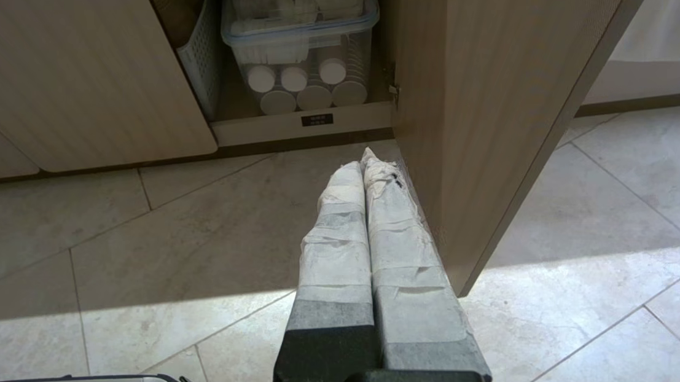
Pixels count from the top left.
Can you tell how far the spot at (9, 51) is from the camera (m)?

Approx. 0.651m

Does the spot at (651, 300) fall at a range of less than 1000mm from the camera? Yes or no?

Yes

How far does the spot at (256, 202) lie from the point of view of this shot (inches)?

Approx. 35.3in

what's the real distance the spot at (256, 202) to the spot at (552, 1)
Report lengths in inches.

Approx. 28.0in

